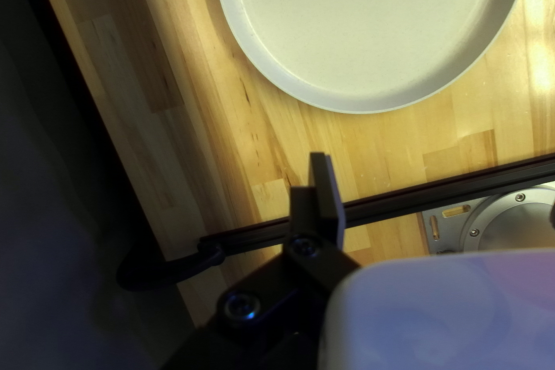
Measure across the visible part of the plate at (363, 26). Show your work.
True size ~ 22.3 cm
Edges: (233, 32), (497, 32)
Size in the image = 497 - 233 = 264 px
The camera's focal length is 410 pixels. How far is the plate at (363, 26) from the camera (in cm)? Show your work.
Distance from the camera = focal length * true size / size in the image = 410 * 22.3 / 264 = 34.6 cm
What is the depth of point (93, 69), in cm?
38.5
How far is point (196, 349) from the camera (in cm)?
8.7
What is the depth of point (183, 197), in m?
0.431
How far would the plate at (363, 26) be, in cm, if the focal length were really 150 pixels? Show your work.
Distance from the camera = focal length * true size / size in the image = 150 * 22.3 / 264 = 12.7 cm
